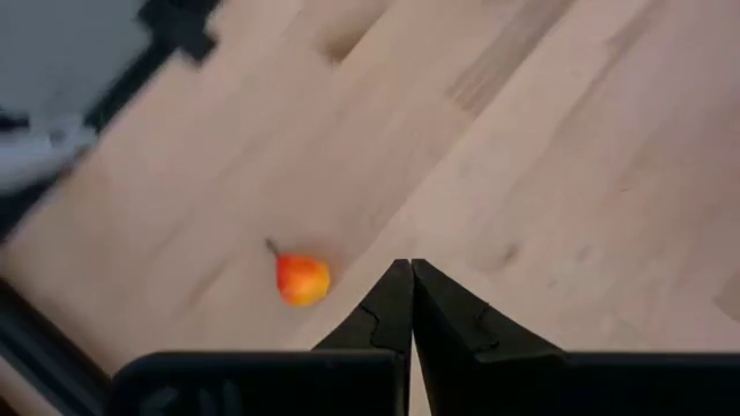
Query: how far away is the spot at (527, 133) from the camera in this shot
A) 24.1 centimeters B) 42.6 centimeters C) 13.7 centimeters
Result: A
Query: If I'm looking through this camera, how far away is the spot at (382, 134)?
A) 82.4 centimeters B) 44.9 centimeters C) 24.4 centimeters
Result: C
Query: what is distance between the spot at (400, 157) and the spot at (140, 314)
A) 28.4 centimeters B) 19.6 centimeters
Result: B
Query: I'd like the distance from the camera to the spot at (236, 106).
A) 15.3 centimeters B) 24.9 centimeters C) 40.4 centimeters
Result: B
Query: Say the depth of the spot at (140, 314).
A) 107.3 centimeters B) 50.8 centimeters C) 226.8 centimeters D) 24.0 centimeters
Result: D
